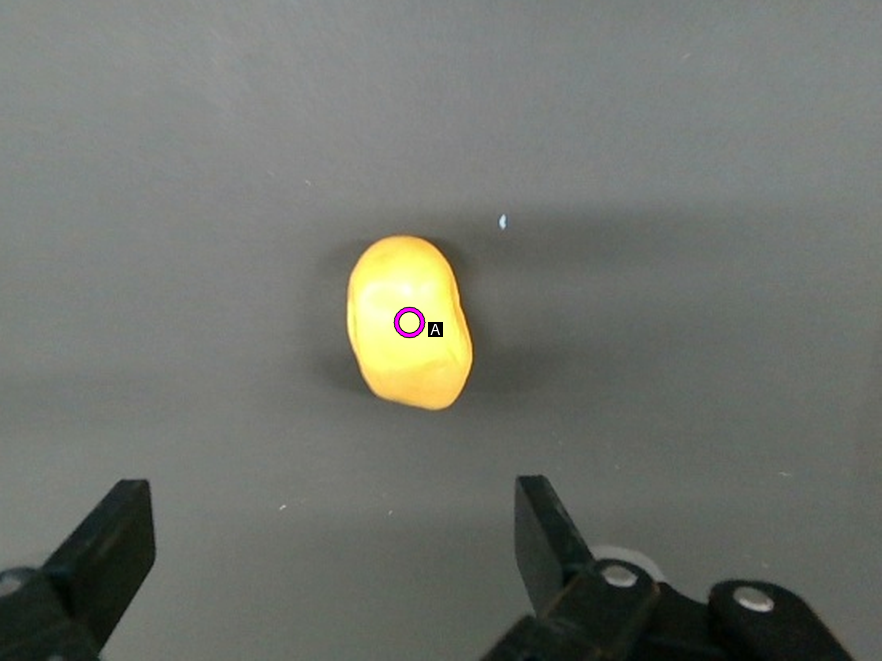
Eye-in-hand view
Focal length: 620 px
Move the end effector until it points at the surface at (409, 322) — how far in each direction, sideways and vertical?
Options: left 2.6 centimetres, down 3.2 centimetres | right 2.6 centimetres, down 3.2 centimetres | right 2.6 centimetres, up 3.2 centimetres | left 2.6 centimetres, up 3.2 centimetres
right 2.6 centimetres, up 3.2 centimetres
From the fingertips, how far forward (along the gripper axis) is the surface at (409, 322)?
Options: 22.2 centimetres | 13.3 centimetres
13.3 centimetres
